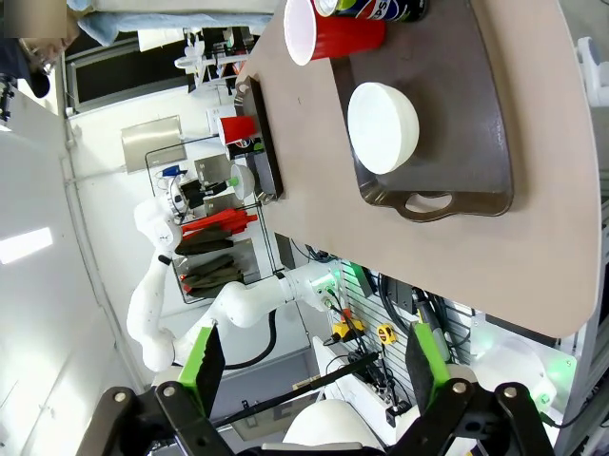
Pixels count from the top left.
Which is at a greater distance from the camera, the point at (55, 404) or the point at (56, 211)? The point at (56, 211)
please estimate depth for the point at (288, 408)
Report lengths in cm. 374 cm
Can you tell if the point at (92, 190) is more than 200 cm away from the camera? Yes
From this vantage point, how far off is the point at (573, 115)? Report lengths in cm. 21 cm
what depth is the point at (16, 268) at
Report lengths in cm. 235 cm
